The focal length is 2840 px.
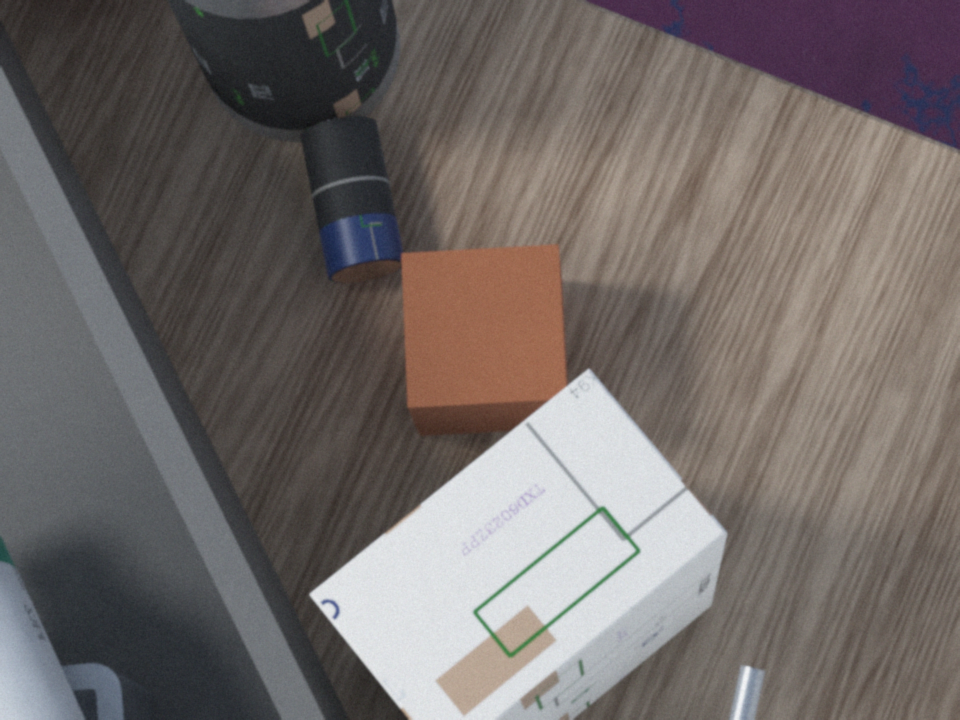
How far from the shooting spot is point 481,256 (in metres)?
0.896

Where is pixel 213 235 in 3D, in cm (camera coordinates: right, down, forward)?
(-9.0, -4.2, 95.4)

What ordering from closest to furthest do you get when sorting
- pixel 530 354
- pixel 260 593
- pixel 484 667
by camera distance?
pixel 484 667 → pixel 260 593 → pixel 530 354

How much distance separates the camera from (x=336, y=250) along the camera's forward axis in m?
0.927

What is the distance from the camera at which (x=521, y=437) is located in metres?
0.768

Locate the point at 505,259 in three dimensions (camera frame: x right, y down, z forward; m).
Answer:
(0.008, -0.032, 0.896)

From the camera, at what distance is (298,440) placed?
938mm

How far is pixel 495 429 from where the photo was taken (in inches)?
36.65

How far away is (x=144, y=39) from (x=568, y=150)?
5.92 inches

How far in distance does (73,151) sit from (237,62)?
4.25 inches

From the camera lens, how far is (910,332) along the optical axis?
935 millimetres

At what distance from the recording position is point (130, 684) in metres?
0.880

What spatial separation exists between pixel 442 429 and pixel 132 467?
4.08 inches

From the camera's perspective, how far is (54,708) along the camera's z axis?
2.678ft

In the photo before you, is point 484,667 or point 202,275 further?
point 202,275

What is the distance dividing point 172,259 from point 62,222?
122 mm

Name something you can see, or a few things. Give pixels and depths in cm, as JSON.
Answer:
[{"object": "battery", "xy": [352, 199], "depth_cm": 92.7}]

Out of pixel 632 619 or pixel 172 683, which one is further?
pixel 172 683
